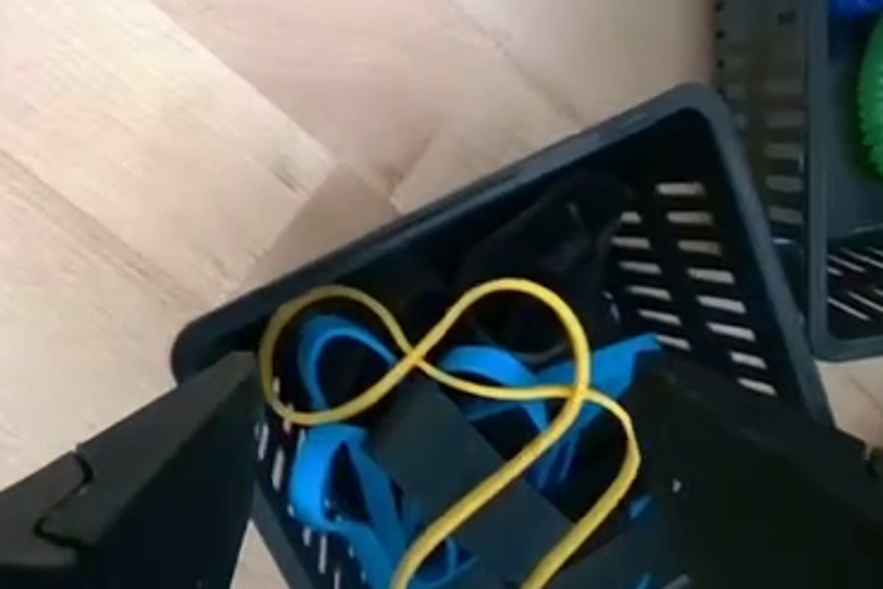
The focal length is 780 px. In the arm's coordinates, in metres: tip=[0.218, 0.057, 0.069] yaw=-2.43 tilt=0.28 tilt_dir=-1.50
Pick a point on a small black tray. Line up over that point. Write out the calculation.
Small black tray: pixel (711, 152)
Going straight down, the gripper lands at: (390, 307)
Offset right in the image: about 0.059 m
Offset up in the image: about 0.033 m
Image right, in the arm's axes = (cos(yaw), sin(yaw)) = (cos(-2.43), sin(-2.43)) = (-0.757, -0.653)
Image up, in the arm's axes = (-sin(yaw), cos(yaw)) = (0.653, -0.757)
Move = offset right * image right + offset up * image up = 0.059 * (-0.757, -0.653) + 0.033 * (0.653, -0.757) = (-0.023, -0.064) m
New position = tip + move = (0.218, 0.057) + (-0.023, -0.064) = (0.195, -0.007) m
Length of the move = sqrt((-0.023)^2 + (-0.064)^2) = 0.068 m
Lined up to begin with (within 0.02 m)? 0.068 >= 0.02, so no
